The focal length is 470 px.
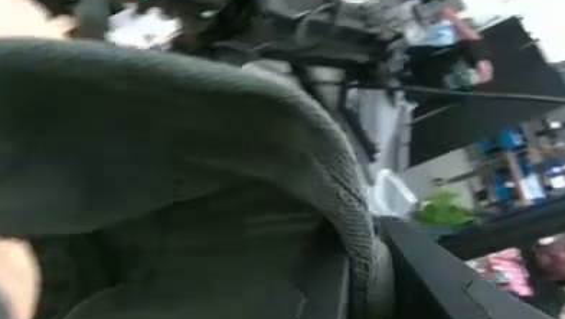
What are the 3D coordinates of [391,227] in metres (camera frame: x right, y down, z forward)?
(0.023, 0.014, 0.098)

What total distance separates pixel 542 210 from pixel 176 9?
1.500ft

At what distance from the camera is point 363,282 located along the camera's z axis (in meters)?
0.08

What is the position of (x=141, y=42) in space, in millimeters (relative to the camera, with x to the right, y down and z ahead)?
(-170, -142, 577)

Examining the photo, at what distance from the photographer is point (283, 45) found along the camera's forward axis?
0.52 metres

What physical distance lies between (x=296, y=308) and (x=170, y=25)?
62.5 cm

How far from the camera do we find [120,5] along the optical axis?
15.78 inches

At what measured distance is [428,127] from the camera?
15.574 feet

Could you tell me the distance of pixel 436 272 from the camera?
0.07 meters

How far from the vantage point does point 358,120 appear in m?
0.96

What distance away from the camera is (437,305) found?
2.53 inches

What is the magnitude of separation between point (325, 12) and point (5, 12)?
314mm

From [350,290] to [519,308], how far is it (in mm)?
28

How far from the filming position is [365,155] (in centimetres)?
97.8

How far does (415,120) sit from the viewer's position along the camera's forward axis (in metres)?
4.86

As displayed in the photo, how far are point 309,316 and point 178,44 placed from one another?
529 millimetres

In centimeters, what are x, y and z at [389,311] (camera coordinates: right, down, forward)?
(2.0, 2.8, 8.4)

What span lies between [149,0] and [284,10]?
130 millimetres
